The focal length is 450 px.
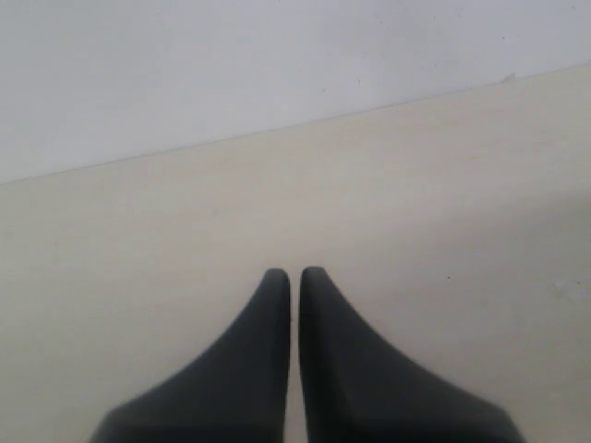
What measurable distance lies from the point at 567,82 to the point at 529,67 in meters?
0.06

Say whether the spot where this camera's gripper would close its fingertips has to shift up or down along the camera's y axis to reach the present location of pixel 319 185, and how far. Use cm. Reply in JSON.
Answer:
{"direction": "up", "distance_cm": 4.9}

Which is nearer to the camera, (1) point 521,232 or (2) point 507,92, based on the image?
(1) point 521,232

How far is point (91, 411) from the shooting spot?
1.076ft

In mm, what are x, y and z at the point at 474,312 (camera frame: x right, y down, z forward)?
(132, 81, 334)

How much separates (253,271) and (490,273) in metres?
0.20

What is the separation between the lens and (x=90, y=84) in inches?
24.83

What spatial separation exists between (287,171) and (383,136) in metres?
0.14

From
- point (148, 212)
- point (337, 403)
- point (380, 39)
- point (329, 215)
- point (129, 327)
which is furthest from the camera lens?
point (380, 39)

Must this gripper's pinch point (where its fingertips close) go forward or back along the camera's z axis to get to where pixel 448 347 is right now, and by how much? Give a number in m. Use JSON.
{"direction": "forward", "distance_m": 0.195}

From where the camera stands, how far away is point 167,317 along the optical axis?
39.1 centimetres

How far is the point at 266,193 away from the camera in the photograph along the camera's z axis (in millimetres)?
530

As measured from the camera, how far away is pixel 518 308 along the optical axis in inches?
13.04

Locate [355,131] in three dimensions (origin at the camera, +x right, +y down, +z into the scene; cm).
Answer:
(8.5, -9.6, 63.0)

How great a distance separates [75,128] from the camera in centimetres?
66.5

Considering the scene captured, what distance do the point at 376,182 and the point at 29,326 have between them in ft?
1.20

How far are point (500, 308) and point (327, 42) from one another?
429 millimetres

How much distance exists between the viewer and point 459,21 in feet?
2.06

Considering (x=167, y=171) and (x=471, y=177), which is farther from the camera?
(x=167, y=171)

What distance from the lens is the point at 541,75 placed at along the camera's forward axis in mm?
677

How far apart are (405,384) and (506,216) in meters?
0.39

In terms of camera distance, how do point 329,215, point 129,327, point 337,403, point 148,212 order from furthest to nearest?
1. point 148,212
2. point 329,215
3. point 129,327
4. point 337,403

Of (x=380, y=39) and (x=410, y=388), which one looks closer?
(x=410, y=388)

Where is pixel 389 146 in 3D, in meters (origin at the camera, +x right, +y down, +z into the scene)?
(0.120, -0.069, 0.573)

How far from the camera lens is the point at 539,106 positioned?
23.27 inches

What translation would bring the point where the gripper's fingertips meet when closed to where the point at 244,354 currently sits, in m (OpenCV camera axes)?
(-0.010, -0.007, -0.045)

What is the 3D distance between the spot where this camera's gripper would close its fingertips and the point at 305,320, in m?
0.02
